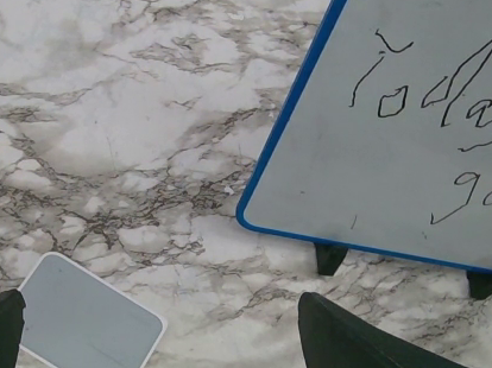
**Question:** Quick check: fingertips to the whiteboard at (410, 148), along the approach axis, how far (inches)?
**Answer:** 5.6 inches.

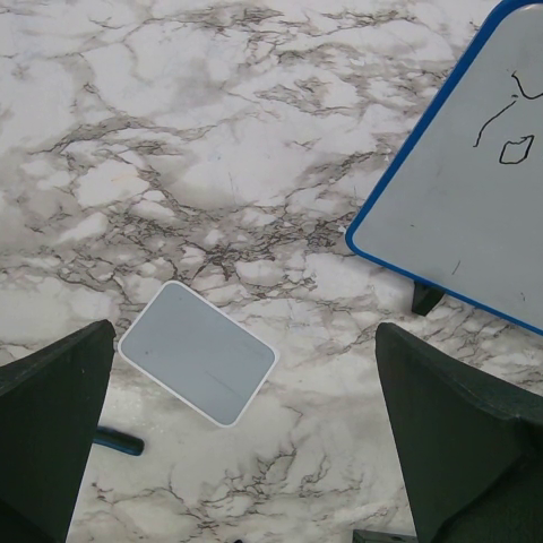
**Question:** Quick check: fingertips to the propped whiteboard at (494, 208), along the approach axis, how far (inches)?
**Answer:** 5.3 inches.

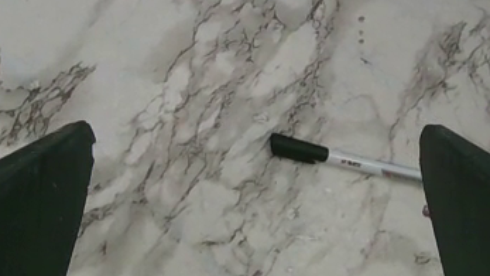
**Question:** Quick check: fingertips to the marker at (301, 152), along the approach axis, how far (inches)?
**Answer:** 4.6 inches.

